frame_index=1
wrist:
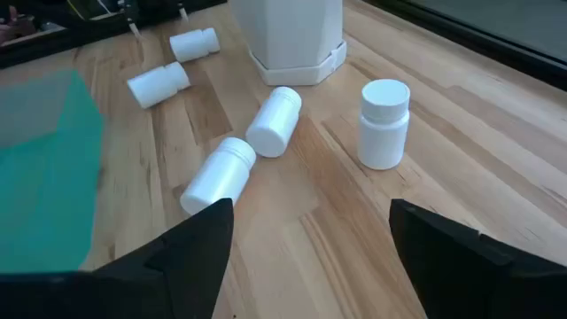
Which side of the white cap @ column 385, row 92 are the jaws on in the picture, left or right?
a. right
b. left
b

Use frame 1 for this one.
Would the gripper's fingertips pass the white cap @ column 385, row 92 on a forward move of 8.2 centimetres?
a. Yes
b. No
b

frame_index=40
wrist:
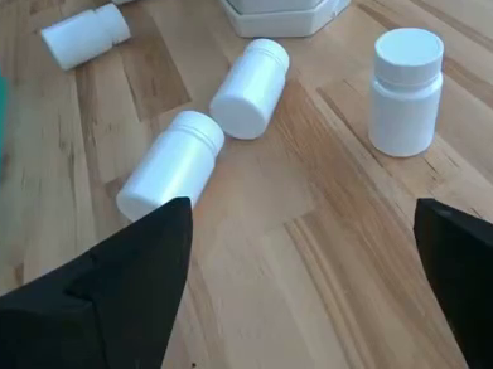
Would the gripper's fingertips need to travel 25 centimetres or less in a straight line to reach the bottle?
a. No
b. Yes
b

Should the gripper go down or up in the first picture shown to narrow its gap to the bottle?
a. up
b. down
a

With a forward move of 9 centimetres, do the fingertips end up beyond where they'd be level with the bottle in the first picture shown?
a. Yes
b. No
b

